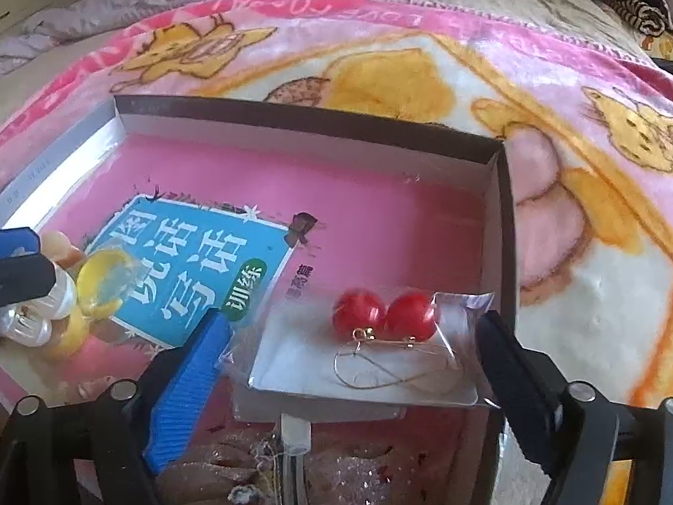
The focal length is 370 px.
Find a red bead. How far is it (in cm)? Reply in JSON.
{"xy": [410, 317], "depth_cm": 11.0}
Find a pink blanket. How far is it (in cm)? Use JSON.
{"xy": [668, 273], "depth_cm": 17.0}
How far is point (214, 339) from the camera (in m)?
0.10
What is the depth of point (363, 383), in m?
0.10
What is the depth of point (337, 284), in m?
0.17
